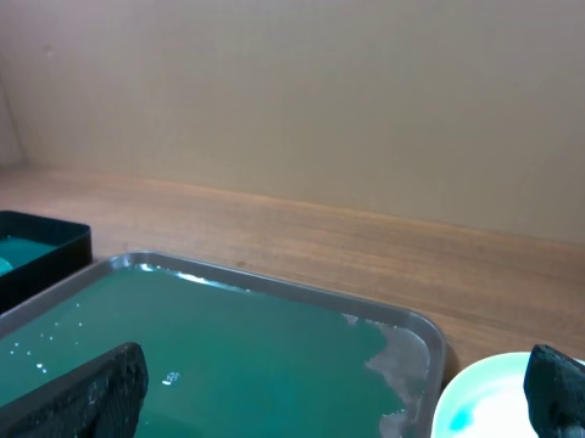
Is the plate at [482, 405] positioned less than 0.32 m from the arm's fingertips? Yes.
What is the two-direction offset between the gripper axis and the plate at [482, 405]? 0.108 m to the right, then 0.178 m down.
